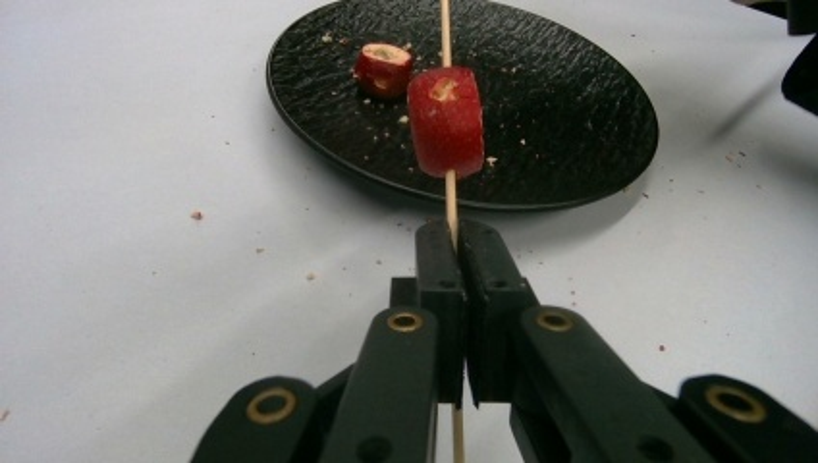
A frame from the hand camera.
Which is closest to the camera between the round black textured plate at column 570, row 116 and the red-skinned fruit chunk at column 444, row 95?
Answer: the red-skinned fruit chunk
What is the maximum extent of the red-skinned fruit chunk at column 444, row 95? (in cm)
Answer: about 2.6cm
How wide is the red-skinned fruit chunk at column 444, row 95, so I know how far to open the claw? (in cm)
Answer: about 1.8cm
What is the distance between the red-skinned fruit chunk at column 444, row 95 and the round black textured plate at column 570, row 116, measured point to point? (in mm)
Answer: about 154mm
